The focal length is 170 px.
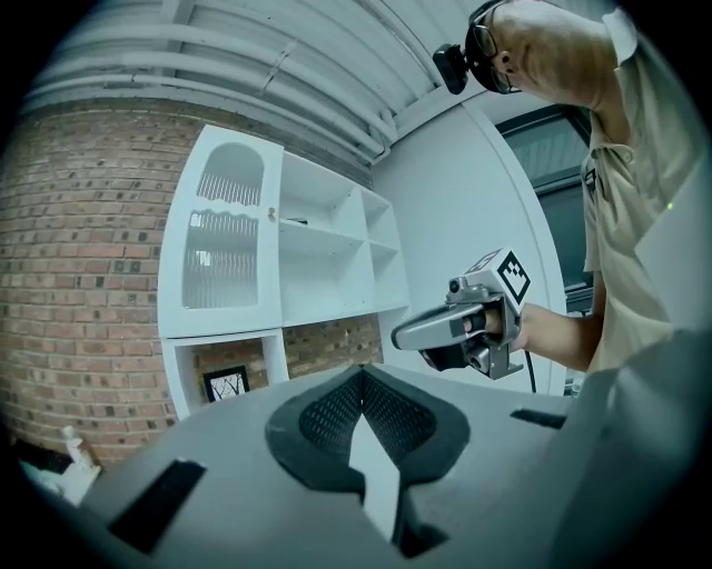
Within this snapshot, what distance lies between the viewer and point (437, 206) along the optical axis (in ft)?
3.627

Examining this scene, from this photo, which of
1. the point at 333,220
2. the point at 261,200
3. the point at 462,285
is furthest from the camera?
the point at 333,220

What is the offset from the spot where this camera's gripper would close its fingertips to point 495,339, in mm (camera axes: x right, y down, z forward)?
(160, 16, 56)

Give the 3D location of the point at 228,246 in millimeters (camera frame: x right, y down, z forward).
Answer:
(-335, -96, 367)

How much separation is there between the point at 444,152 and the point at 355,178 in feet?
2.555

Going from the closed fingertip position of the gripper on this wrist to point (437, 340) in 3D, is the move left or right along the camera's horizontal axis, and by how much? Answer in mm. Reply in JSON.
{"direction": "right", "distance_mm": 76}

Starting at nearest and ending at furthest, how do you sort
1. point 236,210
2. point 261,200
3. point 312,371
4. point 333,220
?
point 236,210 < point 261,200 < point 312,371 < point 333,220

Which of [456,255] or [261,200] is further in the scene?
[456,255]

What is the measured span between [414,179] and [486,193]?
0.591 metres

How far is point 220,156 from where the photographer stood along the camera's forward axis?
35.6 cm

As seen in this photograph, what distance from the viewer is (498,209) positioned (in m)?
0.819

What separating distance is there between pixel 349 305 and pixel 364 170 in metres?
1.417

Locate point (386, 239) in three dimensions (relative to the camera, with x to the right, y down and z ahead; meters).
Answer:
(0.176, -0.271, 1.009)

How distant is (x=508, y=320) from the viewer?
0.150 meters

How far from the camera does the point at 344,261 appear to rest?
2.793ft

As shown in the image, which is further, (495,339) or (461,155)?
(461,155)

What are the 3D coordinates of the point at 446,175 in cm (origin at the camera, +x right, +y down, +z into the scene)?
(66.0, -81.1, 104.2)

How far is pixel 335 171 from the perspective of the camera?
120.7 centimetres

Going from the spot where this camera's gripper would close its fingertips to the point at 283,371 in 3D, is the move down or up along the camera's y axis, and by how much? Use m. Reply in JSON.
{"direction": "down", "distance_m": 0.193}

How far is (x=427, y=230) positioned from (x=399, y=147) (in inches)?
36.02

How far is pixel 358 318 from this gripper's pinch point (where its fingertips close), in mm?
982

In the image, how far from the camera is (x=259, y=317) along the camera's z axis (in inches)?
15.25

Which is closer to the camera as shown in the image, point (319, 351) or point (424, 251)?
point (319, 351)

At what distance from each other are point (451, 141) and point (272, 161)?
1334 millimetres

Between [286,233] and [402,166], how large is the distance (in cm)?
131.4

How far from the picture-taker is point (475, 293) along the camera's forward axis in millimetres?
186

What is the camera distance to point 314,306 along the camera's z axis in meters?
0.788
